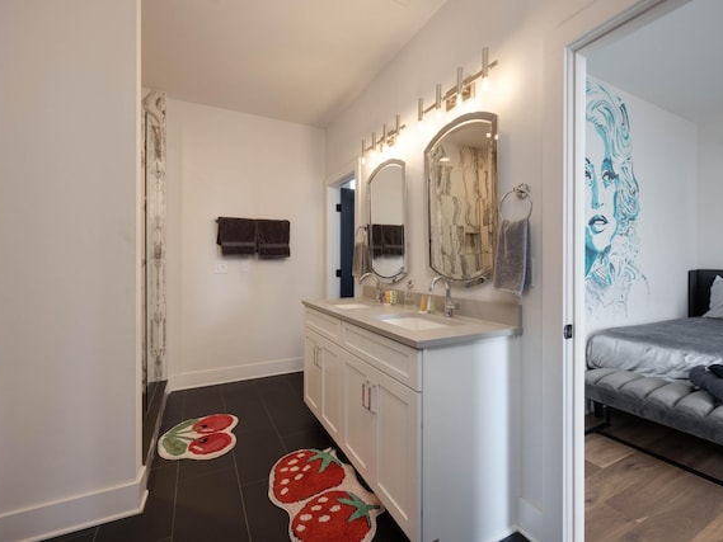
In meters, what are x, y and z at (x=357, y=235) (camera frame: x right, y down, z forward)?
(-0.03, -0.32, 3.07)

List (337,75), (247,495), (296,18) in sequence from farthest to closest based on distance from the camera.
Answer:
(337,75) > (296,18) > (247,495)

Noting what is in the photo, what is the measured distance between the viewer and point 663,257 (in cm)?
330

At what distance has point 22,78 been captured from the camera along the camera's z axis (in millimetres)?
1469

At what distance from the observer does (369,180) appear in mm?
2845

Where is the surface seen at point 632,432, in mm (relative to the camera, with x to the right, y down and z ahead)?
(1881, 1120, 2289)

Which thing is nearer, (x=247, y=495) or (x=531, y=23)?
(x=531, y=23)

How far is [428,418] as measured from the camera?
125 centimetres

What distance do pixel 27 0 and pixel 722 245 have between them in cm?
565

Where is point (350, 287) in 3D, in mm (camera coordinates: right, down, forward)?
(-129, 193, 3942)

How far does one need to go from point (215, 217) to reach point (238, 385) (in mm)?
1663

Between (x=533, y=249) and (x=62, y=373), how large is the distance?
2138 millimetres

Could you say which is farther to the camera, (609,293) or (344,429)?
(609,293)

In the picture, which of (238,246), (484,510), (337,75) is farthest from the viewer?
(238,246)

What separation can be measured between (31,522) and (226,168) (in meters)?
2.85

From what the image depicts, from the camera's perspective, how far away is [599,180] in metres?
2.68

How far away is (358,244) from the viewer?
119 inches

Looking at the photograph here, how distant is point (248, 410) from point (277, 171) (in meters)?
2.36

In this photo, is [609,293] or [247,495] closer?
[247,495]

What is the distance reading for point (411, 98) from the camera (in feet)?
7.40

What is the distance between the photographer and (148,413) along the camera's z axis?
95.2 inches

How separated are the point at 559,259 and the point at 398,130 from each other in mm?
1530

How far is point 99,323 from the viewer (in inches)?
62.3
